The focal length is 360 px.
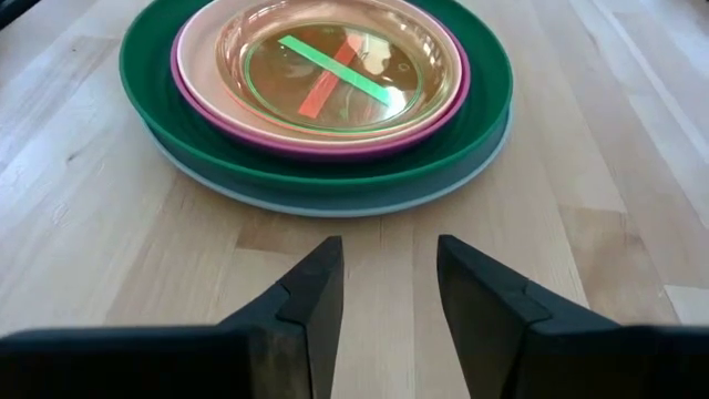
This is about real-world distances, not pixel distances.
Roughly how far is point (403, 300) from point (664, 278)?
5.81 inches

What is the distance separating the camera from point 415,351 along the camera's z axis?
162 millimetres

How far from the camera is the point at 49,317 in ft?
0.532

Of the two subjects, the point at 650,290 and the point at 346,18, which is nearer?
the point at 650,290

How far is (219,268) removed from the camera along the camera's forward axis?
178 millimetres

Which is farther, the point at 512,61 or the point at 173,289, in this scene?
the point at 512,61

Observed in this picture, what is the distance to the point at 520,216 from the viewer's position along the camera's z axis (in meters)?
0.214

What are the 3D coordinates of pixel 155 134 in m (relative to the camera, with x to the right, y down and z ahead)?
(-0.108, -0.037, 0.195)

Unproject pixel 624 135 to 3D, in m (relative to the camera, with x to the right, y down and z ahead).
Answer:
(0.202, -0.050, 0.269)

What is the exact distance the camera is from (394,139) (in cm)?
20.0

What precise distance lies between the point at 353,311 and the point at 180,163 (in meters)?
0.121

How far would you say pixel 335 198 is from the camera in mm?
184

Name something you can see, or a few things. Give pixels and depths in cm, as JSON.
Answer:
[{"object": "peach plate", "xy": [321, 67], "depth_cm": 24.2}]

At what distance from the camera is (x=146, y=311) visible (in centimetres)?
16.4

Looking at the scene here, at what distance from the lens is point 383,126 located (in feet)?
0.690

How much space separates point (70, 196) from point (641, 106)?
411 mm

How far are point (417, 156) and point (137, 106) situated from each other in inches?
5.98
